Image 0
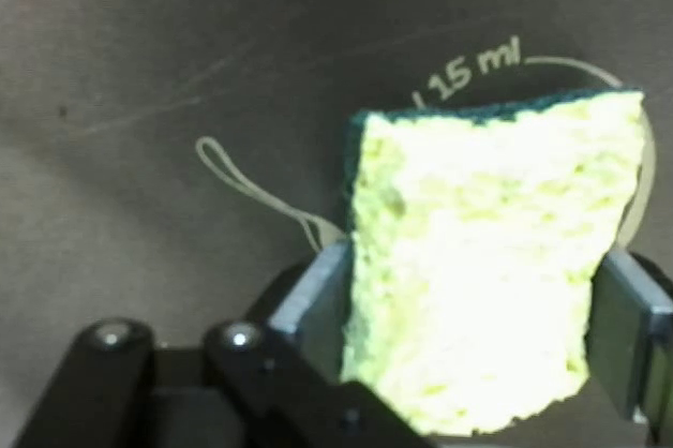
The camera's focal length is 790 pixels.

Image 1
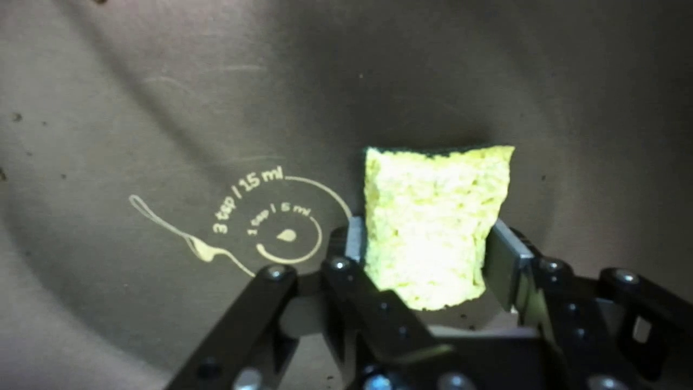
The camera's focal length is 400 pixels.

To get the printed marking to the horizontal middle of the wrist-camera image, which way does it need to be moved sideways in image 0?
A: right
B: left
B
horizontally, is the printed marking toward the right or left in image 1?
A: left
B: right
A
